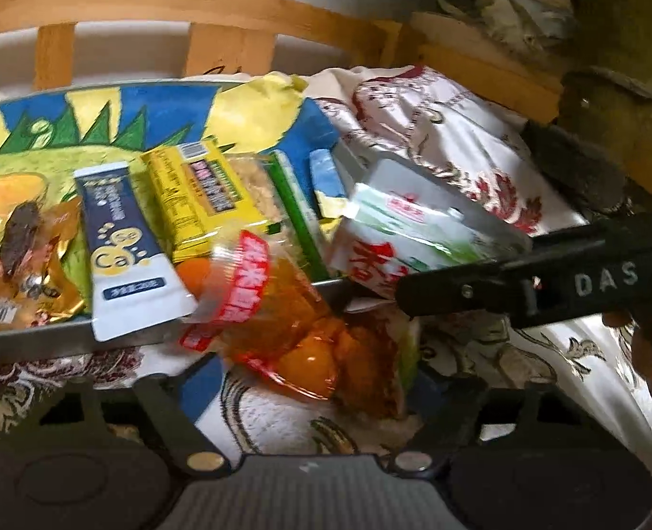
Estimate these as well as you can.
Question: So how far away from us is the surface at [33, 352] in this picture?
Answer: 11.8 cm

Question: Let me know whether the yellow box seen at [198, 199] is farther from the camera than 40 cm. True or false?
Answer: false

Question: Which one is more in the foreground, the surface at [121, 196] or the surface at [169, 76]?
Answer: the surface at [121, 196]

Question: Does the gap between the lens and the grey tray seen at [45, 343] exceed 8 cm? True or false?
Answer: true

